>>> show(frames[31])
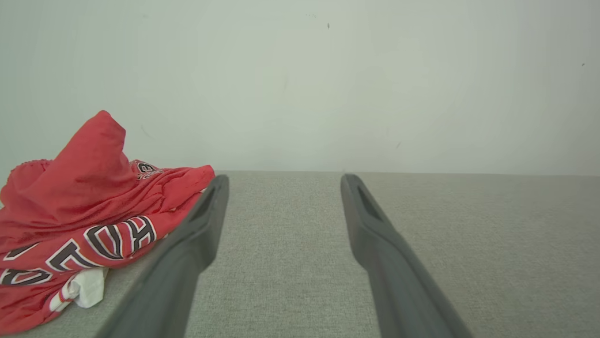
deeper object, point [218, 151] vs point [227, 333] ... point [218, 151]
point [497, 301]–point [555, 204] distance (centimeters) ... 26.1
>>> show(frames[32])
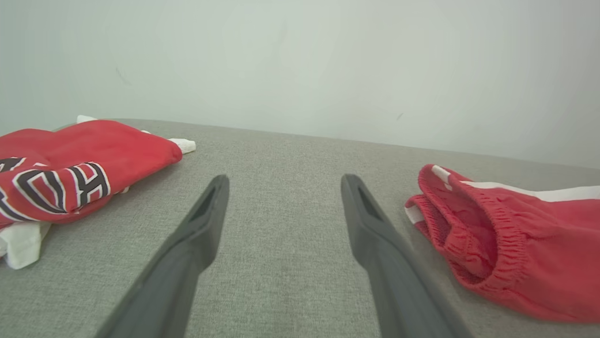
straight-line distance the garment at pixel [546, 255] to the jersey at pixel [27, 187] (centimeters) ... 35.7
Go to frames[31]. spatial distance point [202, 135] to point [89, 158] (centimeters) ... 39.1
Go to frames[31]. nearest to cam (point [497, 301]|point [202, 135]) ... point [497, 301]
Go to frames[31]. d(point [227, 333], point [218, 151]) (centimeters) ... 46.6
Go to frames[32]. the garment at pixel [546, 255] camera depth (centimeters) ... 19.7
